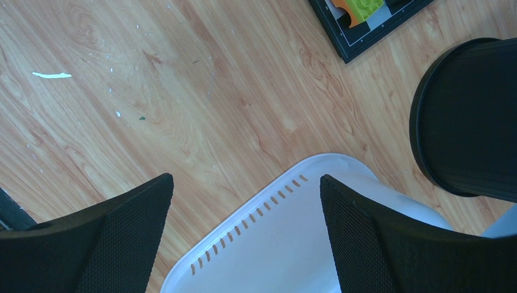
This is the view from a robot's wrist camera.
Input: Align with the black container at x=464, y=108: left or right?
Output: right
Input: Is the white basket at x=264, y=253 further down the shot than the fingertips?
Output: yes
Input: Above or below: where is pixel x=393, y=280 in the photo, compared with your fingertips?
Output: below
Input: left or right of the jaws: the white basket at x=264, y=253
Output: right
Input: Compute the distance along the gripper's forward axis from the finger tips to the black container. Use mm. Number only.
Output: 161
